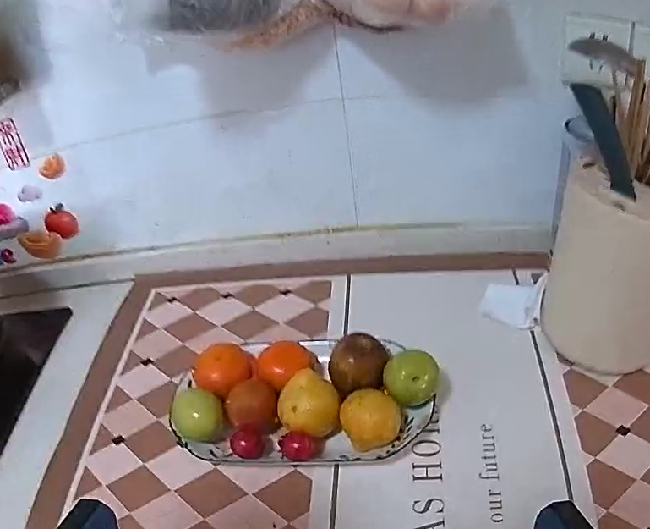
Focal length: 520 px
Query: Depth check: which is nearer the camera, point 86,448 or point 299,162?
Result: point 86,448
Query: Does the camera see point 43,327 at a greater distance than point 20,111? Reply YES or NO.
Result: YES
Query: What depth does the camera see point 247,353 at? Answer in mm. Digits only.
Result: 606
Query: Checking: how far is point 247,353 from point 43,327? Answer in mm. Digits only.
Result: 360
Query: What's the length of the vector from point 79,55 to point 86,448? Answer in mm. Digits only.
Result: 484
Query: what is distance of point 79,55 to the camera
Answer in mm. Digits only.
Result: 577
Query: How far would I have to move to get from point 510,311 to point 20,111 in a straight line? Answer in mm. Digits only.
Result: 704
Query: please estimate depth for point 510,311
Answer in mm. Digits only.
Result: 610
